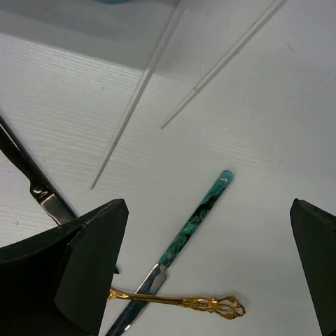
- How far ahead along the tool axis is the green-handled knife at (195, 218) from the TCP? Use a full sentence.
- Along the gripper's pointing direction, the green-handled knife at (195, 218) lies ahead of the fingertips by 2.3 inches.
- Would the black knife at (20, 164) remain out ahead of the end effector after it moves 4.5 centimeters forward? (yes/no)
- Yes.
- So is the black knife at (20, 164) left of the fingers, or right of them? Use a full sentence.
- To reach the black knife at (20, 164), the hand has to go left.
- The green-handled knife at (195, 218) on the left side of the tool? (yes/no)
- Yes.
